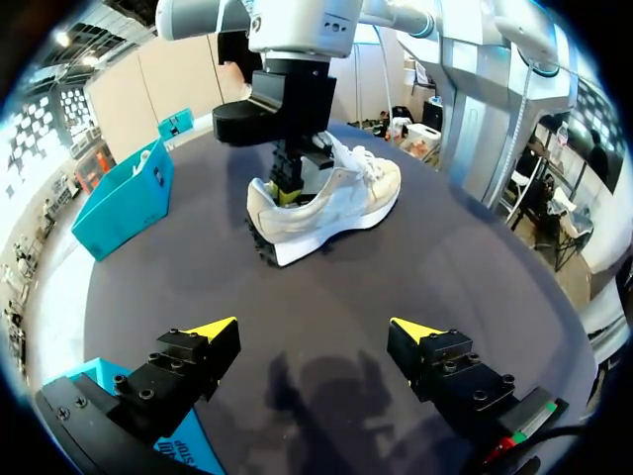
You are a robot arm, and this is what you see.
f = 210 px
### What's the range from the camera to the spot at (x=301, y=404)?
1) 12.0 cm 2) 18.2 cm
2) 18.2 cm

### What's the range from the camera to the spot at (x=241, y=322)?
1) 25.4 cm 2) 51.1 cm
1) 25.4 cm

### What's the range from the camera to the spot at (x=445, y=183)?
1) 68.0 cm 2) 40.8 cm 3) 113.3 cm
2) 40.8 cm

